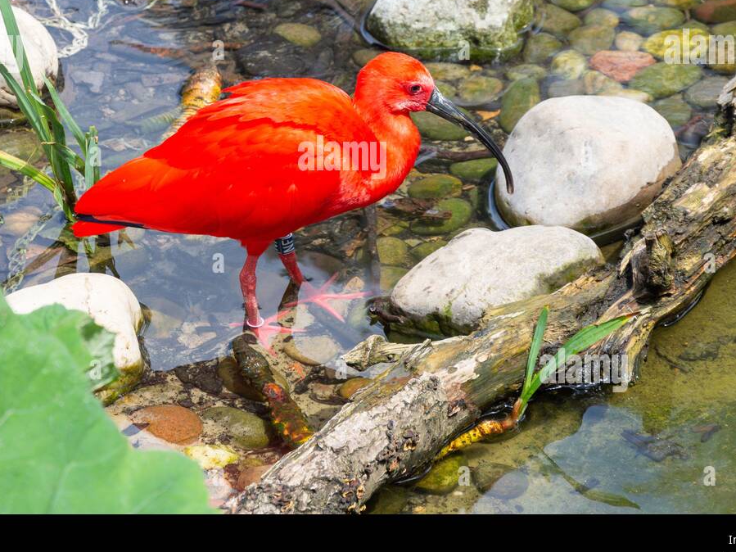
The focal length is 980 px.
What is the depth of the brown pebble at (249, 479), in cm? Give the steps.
Edges: (233, 487), (270, 465)
Physical size ≈ 14.4 cm
Apparent size = √((270 - 233)² + (487 - 465)²) = 43 px
Depth = focal length · physical size / apparent size = 980 · 14.4 / 43 = 328.2 cm
